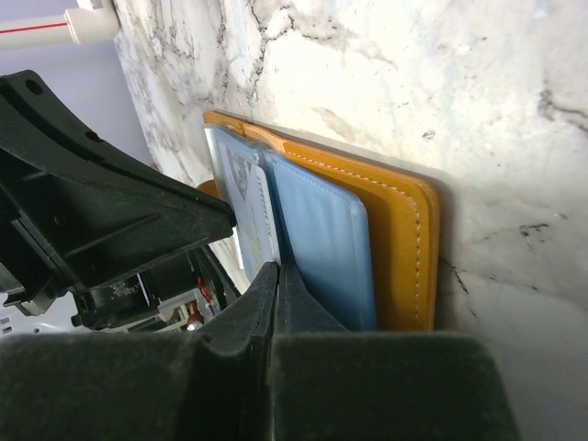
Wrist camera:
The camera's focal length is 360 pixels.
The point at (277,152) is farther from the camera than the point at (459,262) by 5 centimetres.
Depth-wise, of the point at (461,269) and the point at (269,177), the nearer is the point at (461,269).
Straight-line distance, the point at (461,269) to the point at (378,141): 3 centimetres.
